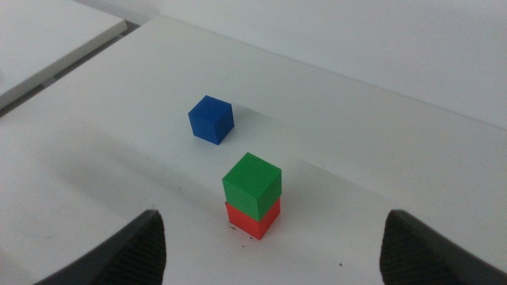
Is the green cube at pixel <252, 180> small enough across to fit a 3 cm opening? Answer in JSON.
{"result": false}
Estimate the blue cube at pixel <210, 115>'s real width, not how big it looks in the image. Give it in centimetres. Answer in JSON.
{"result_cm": 7.3}
Pick the farther one: the blue cube at pixel <210, 115> or the green cube at pixel <252, 180>. Answer in JSON.
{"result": "blue cube"}
